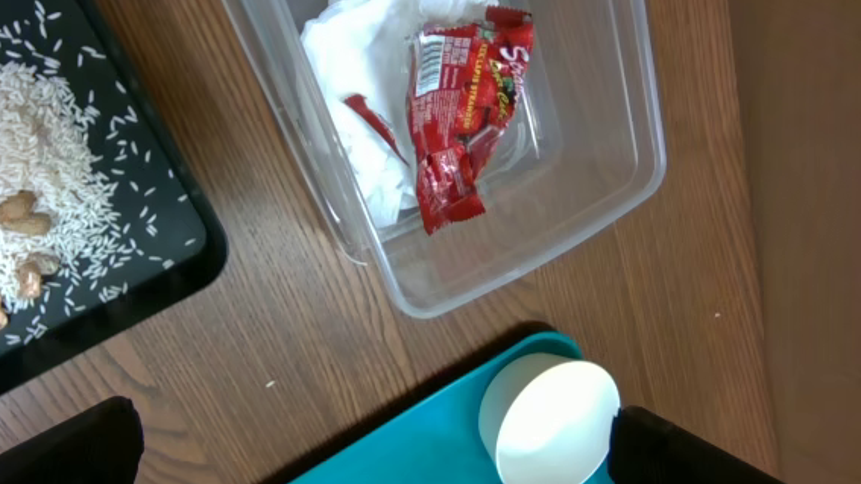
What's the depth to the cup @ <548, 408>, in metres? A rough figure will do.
About 0.38 m.
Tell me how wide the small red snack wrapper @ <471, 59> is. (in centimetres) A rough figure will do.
About 6 cm.
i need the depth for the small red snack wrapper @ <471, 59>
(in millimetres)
About 268 mm.
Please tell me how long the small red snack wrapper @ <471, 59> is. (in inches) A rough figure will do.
About 4 in.
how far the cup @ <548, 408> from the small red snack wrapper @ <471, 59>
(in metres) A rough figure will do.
About 0.26 m.
